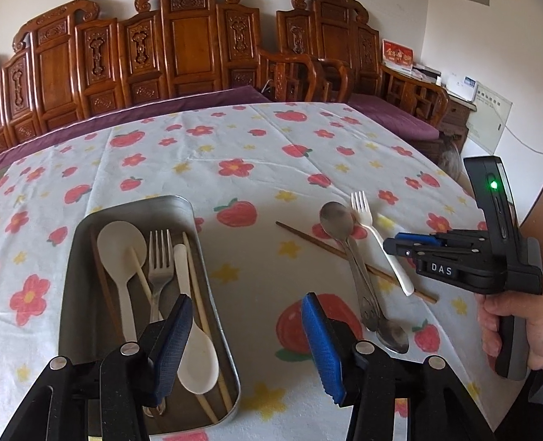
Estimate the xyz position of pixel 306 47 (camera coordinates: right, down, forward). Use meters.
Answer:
(0.212, -0.947, 1.163)

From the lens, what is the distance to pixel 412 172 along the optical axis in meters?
0.445

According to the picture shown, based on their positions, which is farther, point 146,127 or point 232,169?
point 146,127

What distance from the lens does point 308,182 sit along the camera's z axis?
1.214 ft

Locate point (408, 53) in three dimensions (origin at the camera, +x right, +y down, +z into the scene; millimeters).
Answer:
(978, -1163, 1307)

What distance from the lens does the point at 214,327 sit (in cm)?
19.7

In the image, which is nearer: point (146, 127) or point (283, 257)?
point (283, 257)

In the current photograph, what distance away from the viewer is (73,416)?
1.59 inches

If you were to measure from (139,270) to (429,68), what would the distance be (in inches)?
83.10

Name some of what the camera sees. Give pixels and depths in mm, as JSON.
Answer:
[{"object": "metal tray", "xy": [82, 260], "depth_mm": 190}]

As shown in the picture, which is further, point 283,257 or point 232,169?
point 232,169

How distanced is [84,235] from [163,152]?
0.836ft

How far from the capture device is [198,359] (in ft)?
0.525

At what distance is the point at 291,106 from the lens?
64.9 cm

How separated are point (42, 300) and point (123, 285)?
0.387 feet

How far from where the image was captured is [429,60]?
142.1cm

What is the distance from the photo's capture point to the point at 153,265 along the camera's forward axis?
0.231 meters

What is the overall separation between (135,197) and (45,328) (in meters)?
0.213
